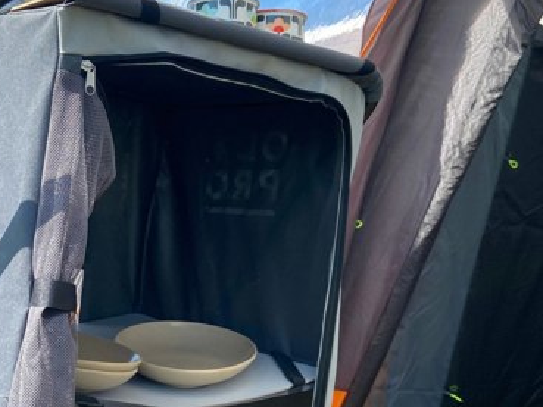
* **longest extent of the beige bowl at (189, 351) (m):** 0.21
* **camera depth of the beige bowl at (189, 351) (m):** 1.80
